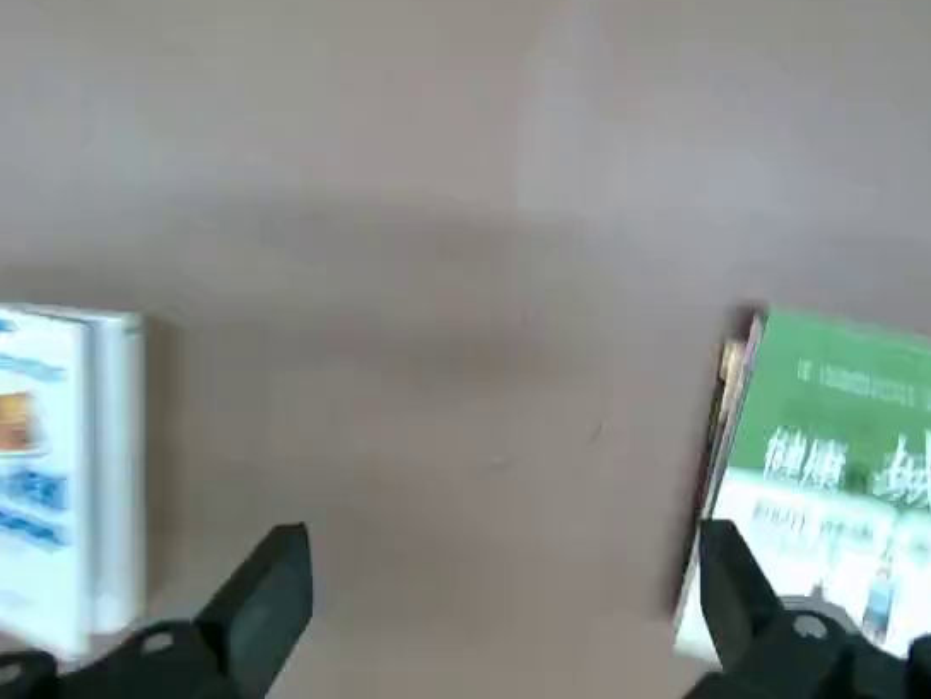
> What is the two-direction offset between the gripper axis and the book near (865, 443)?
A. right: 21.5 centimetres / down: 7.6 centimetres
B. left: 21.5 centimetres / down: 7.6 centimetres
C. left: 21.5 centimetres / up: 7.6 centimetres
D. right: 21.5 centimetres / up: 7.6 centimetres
A.
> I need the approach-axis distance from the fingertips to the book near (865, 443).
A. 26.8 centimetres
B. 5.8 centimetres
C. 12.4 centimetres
A.
